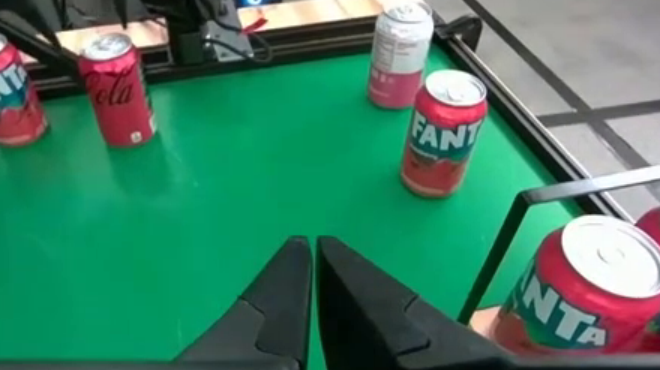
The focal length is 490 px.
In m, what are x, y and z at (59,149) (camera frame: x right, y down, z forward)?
(-0.324, -0.043, 0.549)

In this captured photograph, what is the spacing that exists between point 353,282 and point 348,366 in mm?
13

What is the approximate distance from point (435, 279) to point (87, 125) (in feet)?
1.465

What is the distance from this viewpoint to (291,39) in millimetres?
710

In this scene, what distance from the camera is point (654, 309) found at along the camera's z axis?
271 millimetres

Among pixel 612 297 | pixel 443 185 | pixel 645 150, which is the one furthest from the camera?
pixel 645 150

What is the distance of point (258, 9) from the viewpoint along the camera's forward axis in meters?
0.779

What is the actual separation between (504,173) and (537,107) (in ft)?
5.102

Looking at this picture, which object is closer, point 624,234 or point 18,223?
point 624,234

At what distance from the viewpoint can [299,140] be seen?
582mm

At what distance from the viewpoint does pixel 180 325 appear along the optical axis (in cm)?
40.9

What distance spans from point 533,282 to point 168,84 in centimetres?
52.3

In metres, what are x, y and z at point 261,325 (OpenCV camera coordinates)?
(-0.009, 0.019, 0.065)

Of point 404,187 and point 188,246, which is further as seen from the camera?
point 404,187

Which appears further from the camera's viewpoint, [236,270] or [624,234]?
[236,270]

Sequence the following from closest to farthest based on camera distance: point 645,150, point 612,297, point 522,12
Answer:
point 612,297, point 645,150, point 522,12

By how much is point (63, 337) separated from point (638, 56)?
2.508 meters

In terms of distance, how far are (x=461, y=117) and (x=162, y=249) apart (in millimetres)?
305

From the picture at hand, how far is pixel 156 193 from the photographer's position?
510 millimetres

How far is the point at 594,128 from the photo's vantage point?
1889 mm

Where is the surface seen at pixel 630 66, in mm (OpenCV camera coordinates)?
(1255, -500, 2185)

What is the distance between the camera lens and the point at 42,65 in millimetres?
617

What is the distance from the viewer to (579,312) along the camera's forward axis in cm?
27.7
